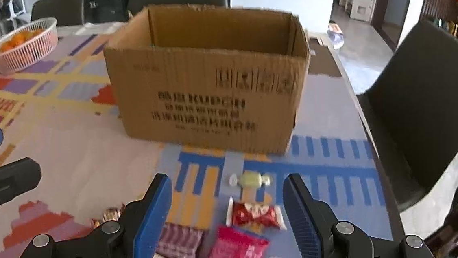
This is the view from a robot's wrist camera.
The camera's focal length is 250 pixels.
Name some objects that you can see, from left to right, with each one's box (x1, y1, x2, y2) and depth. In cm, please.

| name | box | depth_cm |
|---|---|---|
| brown wrapped candy | [102, 204, 125, 223] | 24.2 |
| cardboard box | [104, 5, 310, 154] | 25.6 |
| red wrapped candy | [226, 197, 286, 229] | 24.7 |

